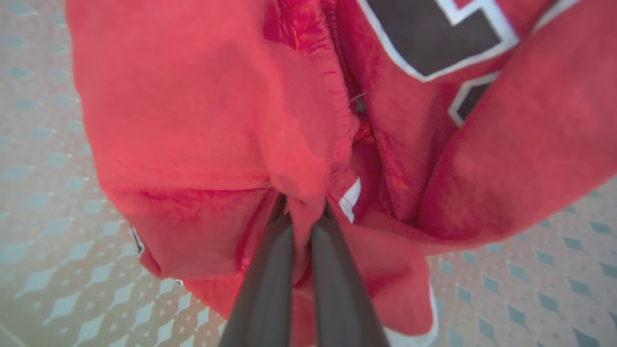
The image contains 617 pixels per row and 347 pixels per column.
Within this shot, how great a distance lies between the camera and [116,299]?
9.6 centimetres

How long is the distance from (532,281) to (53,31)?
0.227m

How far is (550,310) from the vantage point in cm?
8.5

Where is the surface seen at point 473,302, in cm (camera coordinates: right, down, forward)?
(7.5, 6.2, 10.4)

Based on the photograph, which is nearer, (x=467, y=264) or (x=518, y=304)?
(x=518, y=304)

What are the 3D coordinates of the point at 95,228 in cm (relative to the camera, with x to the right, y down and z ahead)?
(-9.5, 2.8, 10.1)

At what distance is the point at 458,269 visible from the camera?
11.7 centimetres

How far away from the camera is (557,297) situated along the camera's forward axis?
0.086m

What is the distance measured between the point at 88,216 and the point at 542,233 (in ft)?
0.671

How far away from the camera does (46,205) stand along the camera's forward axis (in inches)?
3.48

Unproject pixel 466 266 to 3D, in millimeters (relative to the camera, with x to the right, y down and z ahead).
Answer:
(79, 51, 116)

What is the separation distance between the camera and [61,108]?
3.97 inches

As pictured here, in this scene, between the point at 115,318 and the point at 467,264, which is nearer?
the point at 115,318

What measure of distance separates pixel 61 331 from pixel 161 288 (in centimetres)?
3.9

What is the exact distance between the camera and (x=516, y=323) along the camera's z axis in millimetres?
89

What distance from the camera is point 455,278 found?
0.116 meters

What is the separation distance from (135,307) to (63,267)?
1.28 inches

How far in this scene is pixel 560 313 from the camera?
0.082m

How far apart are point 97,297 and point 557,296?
0.183 metres
